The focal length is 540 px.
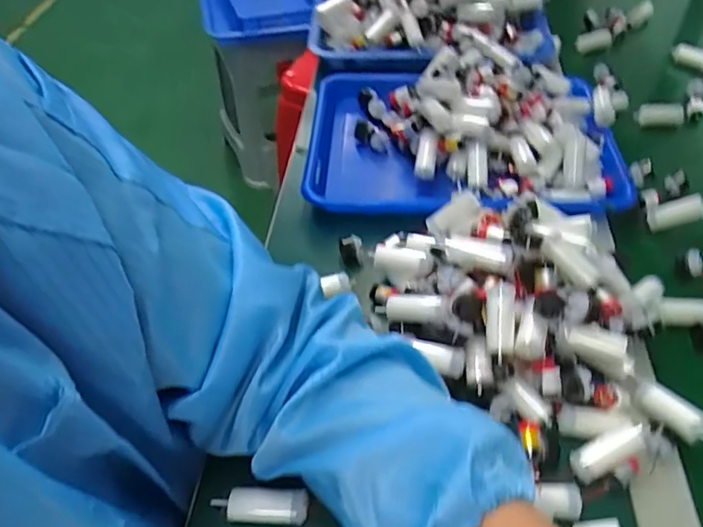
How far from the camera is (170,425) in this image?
0.30 m

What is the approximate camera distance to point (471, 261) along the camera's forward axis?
0.41 meters

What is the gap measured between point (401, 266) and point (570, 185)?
0.22 meters

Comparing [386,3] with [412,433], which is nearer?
[412,433]

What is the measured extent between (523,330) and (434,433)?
0.15 metres

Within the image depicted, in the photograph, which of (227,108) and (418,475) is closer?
(418,475)

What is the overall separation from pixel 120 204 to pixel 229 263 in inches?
2.94

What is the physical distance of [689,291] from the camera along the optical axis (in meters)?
0.47

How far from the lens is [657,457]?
353mm

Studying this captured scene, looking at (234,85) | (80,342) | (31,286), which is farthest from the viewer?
(234,85)

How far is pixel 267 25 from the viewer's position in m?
1.62

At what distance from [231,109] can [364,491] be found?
72.28 inches

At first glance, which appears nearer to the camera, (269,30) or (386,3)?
(386,3)

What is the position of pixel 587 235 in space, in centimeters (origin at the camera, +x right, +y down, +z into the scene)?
(19.6, -2.3, 43.8)

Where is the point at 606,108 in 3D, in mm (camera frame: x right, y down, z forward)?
(293, -178, 616)

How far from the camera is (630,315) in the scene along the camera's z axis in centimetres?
40.5

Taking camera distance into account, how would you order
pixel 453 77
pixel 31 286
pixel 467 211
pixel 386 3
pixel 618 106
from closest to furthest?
pixel 31 286 → pixel 467 211 → pixel 453 77 → pixel 618 106 → pixel 386 3

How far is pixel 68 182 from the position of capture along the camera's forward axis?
0.706 ft

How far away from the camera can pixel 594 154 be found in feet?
1.80

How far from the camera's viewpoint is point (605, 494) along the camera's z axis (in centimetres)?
33.7

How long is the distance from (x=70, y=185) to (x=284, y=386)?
15.2 cm

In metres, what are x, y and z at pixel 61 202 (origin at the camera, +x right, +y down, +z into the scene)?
(-0.104, -0.021, 0.211)

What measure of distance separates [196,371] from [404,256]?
22.6 centimetres
